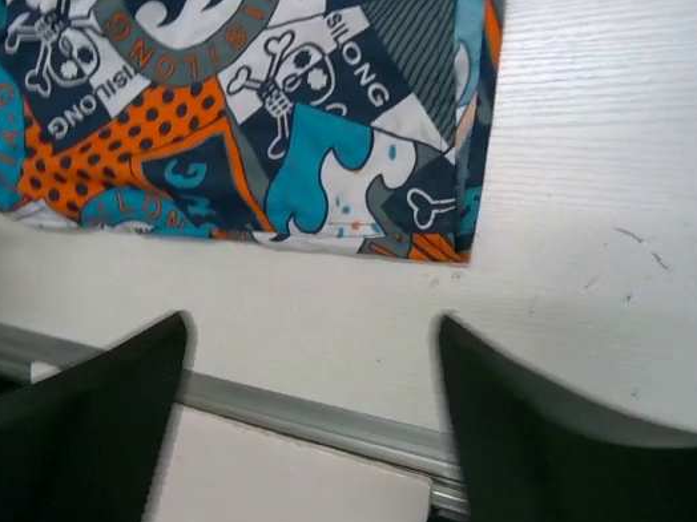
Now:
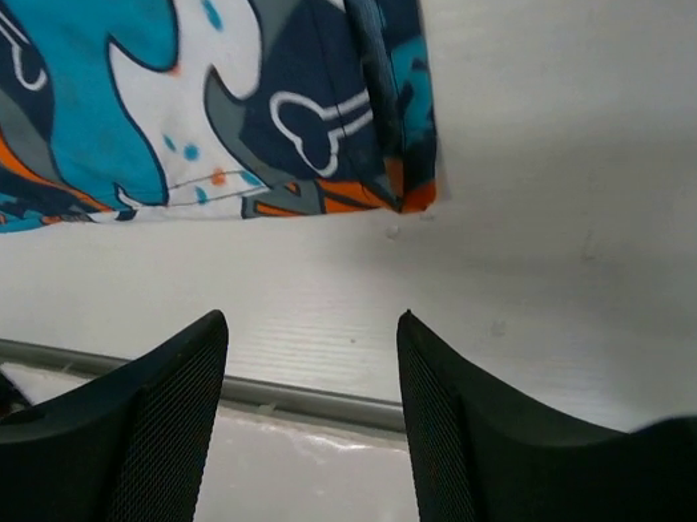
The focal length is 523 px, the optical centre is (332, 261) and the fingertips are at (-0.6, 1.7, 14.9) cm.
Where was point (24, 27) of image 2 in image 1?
[292, 130]
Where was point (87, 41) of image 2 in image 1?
[319, 146]
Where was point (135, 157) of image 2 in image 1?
[315, 202]
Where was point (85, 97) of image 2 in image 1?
[301, 168]
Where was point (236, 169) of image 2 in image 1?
[369, 222]
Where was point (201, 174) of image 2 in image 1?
[347, 221]
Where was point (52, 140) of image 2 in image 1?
[273, 181]
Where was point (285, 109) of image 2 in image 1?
[414, 195]
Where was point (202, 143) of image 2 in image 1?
[354, 207]
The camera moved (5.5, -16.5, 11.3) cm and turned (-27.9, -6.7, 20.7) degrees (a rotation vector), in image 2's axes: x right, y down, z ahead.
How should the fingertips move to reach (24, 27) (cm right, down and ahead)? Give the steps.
In image 1: (292, 130)
Lens distortion: small
Without the rotation = (292, 130) rotated by (27.9, 6.7, -20.7) degrees = (240, -179)
Disparity in x = 240 − 24 = 216 px
Pixels from centre = 240 − 332 = -92 px
Depth = (focal length × move right − pixels from centre × move ahead) / disparity = (523 × 5.5 − (-92) × 11.3) / 216 = (2876.5 − (-1039.6)) / 216 = 3916.1 / 216 = 18.1 cm
Right of the camera ≈ -10.8 cm
Down from the camera ≈ -8.3 cm
Offset = (right, down, depth) − fingertips = (-10.8, -8.3, 18.1) − (-0.6, 1.7, 14.9) = (-10.2, -10.0, 3.2) cm
Is that point where the fingertips would close? no
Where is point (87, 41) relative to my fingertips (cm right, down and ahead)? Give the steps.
In image 1: (319, 146)
Lens distortion: small
Without the rotation = (319, 146) rotated by (27.9, 6.7, -20.7) degrees = (279, -171)
Disparity in y = -171 − 41 = -212 px
Pixels from centre = -171 − 261 = -432 px
Depth = (focal length × move down − pixels from centre × move ahead) / disparity = (523 × (-16.5) − (-432) × 11.3) / (-212) = (-8629.5 − (-4881.6)) / (-212) = -3747.9 / (-212) = 17.7 cm
Right of the camera ≈ -8.4 cm
Down from the camera ≈ -7.6 cm
Offset = (right, down, depth) − fingertips = (-8.4, -7.6, 17.7) − (-0.6, 1.7, 14.9) = (-7.8, -9.3, 2.8) cm
Is that point where the fingertips would close? no
